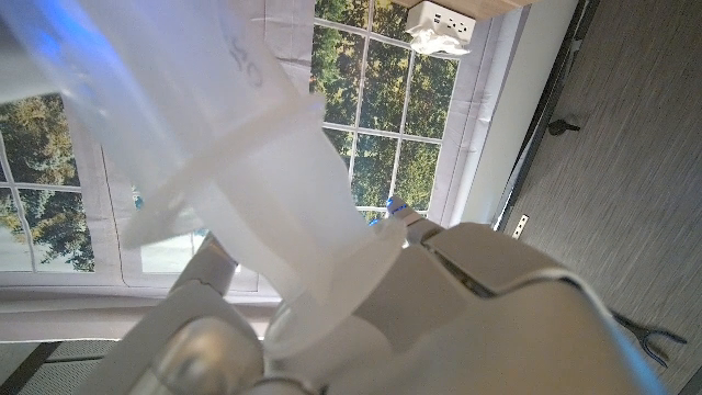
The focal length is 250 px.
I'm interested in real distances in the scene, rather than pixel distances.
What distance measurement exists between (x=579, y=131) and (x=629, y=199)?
1.312ft

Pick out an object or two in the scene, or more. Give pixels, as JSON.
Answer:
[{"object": "plunger", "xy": [263, 188]}]

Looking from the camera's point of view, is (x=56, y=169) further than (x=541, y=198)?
No

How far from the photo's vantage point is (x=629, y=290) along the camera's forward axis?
110.0cm

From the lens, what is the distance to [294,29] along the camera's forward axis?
52.7 centimetres

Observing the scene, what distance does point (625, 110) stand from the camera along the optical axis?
3.837 feet

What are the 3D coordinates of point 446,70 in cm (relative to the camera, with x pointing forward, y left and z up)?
(63.8, -26.3, 31.7)

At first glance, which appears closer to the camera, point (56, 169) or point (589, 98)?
point (56, 169)

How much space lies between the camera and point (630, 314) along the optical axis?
1090 millimetres

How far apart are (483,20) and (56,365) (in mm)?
2129

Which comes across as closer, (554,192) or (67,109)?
(67,109)

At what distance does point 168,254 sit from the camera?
62.2 centimetres

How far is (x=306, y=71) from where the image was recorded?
55.7 centimetres

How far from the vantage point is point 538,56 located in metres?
1.430

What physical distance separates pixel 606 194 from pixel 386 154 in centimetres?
128.7

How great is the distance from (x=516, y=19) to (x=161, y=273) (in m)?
1.029

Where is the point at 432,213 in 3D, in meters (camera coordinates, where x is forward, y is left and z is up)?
(0.745, -0.264, -0.028)

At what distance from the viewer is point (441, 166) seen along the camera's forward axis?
2.320ft
